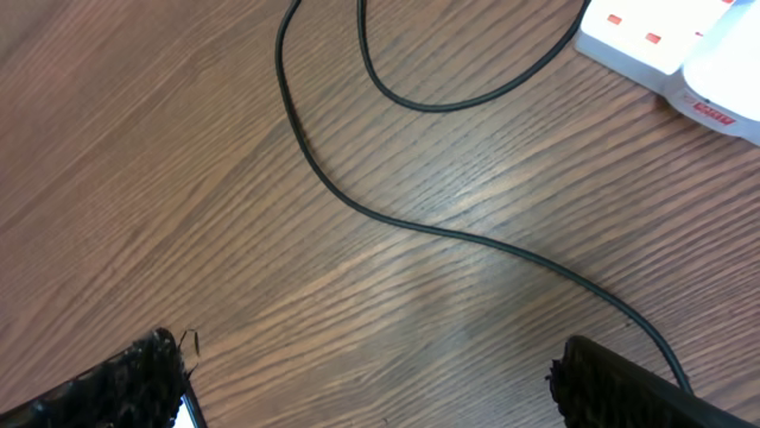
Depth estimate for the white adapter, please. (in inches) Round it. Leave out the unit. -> 8
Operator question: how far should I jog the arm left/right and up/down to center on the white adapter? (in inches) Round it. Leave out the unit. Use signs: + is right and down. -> [6, -3]
